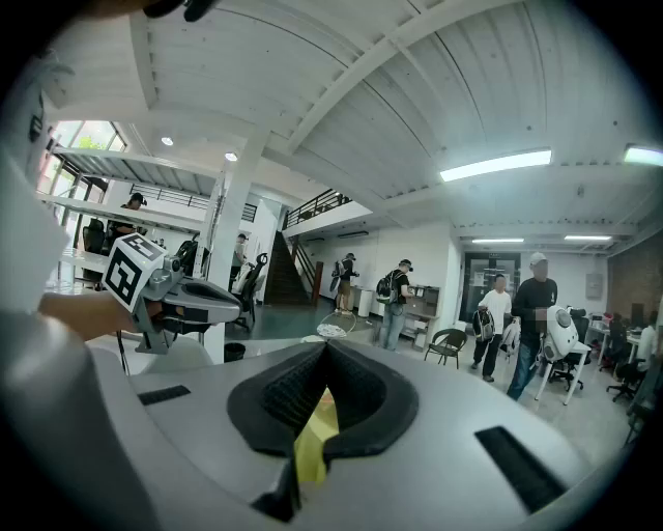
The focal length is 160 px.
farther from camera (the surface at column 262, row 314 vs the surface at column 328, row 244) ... the surface at column 328, row 244
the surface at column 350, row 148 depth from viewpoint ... 1.82 meters
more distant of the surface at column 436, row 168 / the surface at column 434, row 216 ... the surface at column 434, row 216
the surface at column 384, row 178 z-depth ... 2.32 meters
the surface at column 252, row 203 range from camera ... 7.07 meters
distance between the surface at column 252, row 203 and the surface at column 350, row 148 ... 6.83 meters
